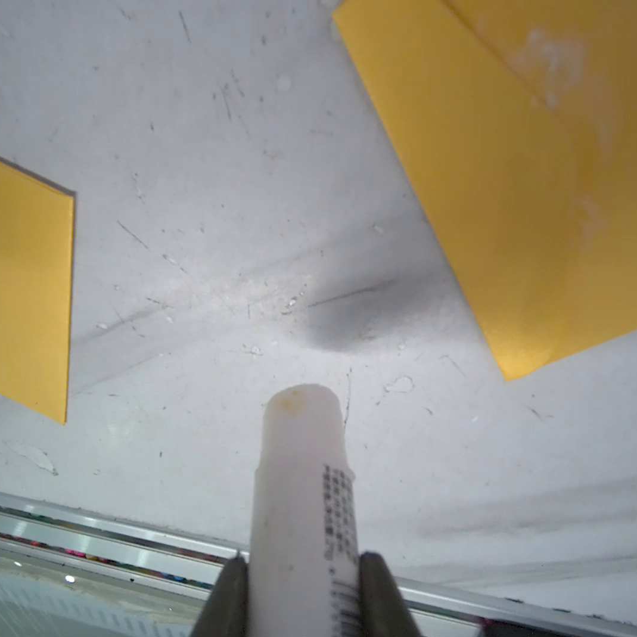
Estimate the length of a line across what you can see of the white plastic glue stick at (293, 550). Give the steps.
Real size ≈ 2.2 cm
Edges: (250, 550), (357, 550)
Size in pixels = 357 - 250 = 107 px
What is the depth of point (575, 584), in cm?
17.7
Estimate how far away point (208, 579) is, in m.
0.247
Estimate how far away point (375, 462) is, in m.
0.166
